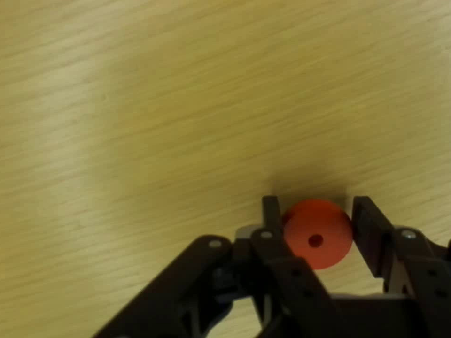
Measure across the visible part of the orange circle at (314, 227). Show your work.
Real size: about 3.6 cm
Edge pixels: (294, 205), (342, 258)
Apparent size = sqrt((342 - 294)^2 + (258 - 205)^2) = 72 px
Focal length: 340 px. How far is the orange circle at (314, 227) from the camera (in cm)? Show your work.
Distance from the camera = focal length * real size / apparent size = 340 * 3.6 / 72 = 17.0 cm
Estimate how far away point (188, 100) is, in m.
0.16
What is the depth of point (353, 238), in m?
0.17
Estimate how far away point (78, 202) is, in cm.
17.5
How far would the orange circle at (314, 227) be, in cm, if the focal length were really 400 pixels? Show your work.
Distance from the camera = focal length * real size / apparent size = 400 * 3.6 / 72 = 20.0 cm
